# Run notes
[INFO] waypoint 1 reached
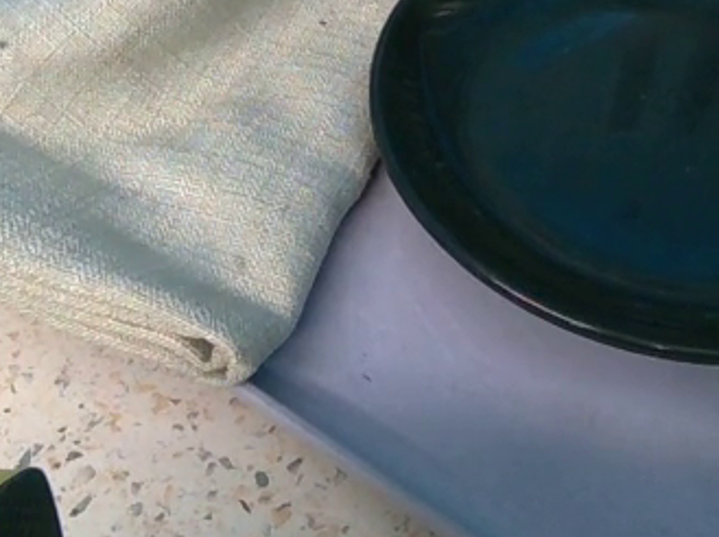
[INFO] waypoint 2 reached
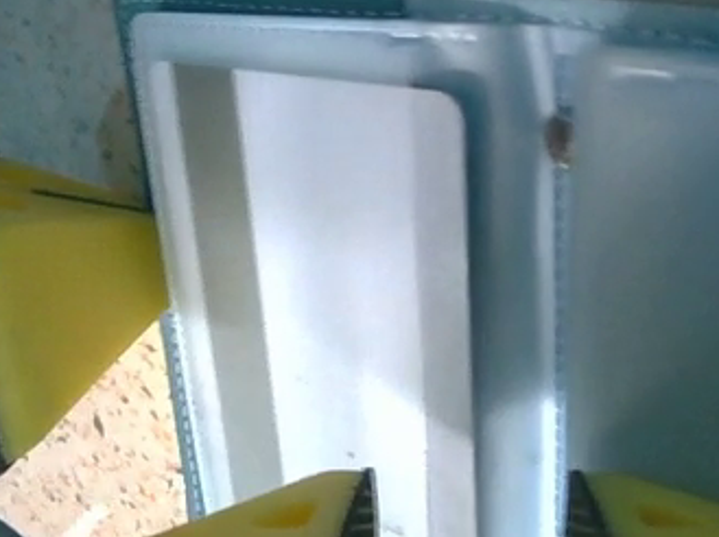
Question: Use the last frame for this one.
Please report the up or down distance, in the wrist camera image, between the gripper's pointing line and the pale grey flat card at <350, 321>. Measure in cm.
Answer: Up: 0.9 cm.

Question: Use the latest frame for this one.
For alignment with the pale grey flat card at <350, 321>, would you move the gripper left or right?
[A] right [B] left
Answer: B

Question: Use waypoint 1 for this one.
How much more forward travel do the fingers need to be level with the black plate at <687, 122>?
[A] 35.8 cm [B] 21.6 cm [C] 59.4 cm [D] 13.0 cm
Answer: D

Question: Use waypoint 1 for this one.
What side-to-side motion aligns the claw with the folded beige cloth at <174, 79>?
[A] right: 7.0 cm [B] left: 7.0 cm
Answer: B

